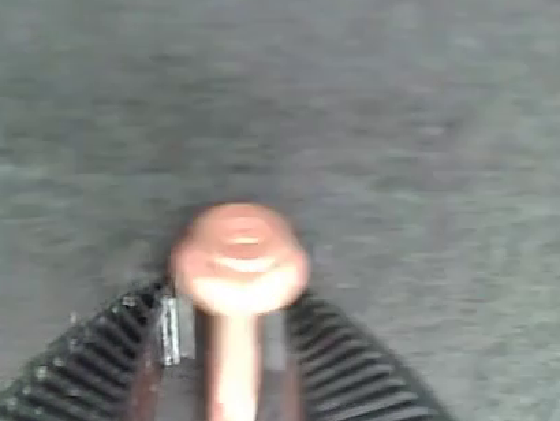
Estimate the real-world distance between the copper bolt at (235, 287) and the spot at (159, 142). 1.3 in.
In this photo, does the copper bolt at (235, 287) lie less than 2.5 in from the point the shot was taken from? No.
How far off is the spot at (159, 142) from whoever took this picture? 4.7 in.
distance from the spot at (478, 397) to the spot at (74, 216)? 4.4 in.
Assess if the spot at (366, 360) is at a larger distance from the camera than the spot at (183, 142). No.
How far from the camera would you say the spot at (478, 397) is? 6.5 in.
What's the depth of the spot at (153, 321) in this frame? 4.3 in.
